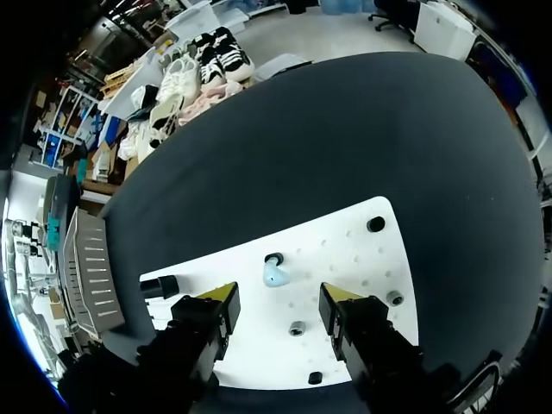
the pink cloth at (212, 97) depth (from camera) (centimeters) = 43
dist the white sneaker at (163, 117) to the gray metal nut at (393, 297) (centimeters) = 67
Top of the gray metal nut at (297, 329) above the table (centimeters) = 2
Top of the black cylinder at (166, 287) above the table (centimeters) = 4
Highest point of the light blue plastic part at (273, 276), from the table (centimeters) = 4
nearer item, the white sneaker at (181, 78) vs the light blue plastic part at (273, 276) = light blue plastic part
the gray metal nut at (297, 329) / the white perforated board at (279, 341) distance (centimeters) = 3
